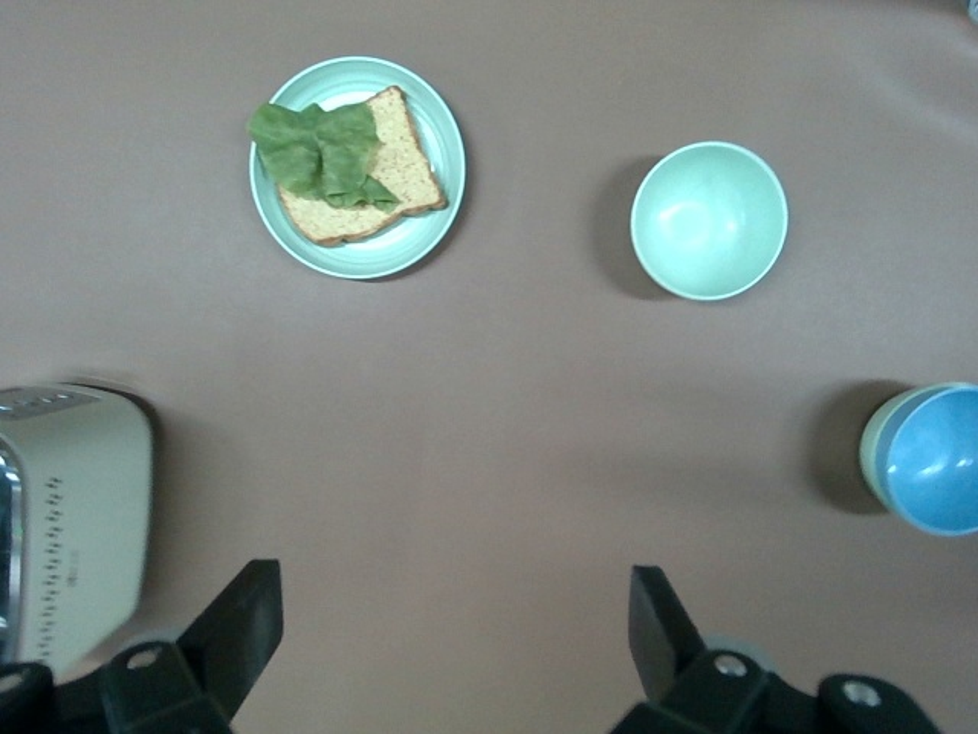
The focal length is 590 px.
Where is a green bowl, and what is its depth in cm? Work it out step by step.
Position in the image: (711, 205)
Edge pixels: (709, 141), (709, 298)
Apparent size = 298 - 141 = 157 px
Actual size ≈ 13.5 cm
Depth = focal length · actual size / apparent size = 590 · 13.5 / 157 = 50.7 cm
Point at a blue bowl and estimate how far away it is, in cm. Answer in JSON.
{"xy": [928, 457], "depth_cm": 56.8}
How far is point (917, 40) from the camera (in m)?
0.540
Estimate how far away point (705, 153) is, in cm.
51.5
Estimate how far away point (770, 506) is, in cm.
58.9
